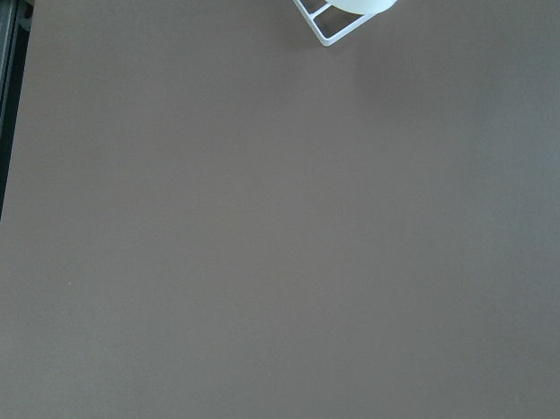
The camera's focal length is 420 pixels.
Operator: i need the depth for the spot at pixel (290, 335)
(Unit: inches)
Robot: 14.7 inches.
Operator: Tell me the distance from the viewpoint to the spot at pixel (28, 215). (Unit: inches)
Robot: 15.2 inches.
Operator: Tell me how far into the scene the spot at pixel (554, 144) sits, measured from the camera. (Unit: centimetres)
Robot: 36.2 centimetres.
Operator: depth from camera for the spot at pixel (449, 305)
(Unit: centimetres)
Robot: 36.7 centimetres.
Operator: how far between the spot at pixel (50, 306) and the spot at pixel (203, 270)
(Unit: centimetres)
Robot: 14.7 centimetres.
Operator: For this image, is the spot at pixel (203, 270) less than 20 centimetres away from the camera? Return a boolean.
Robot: False
